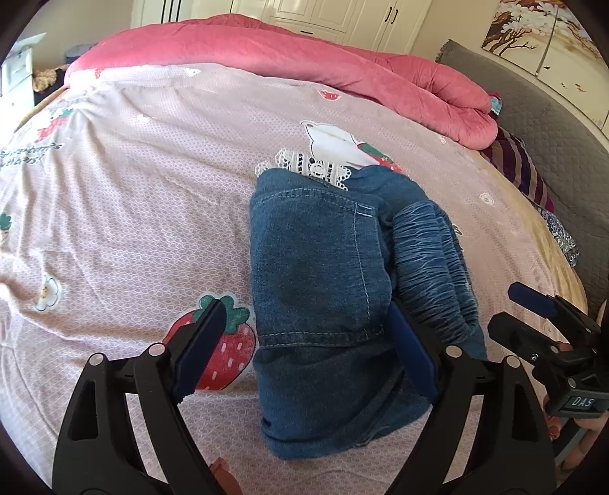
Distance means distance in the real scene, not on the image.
Pixel x=166, y=340 and pixel x=235, y=144 sit about 211 mm from each other.
Measured from the camera, pixel x=115, y=170 is 177 mm away.
In this photo, of pixel x=378, y=254 and pixel x=177, y=397, the more distant one is pixel x=378, y=254.
The scene depth at pixel x=235, y=144 is 241 mm.
Along the camera's viewing axis, pixel x=200, y=149 is 223 mm out.
The camera is separated from pixel x=166, y=340 by 117 mm.
